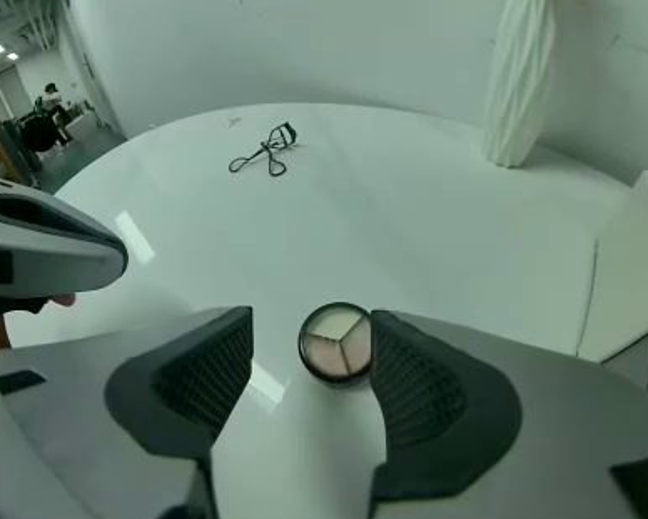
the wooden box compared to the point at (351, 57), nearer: No wooden box in this image.
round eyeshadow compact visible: Yes.
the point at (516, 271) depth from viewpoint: 6.9 inches.
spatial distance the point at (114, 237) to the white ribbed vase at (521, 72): 13.8 inches.
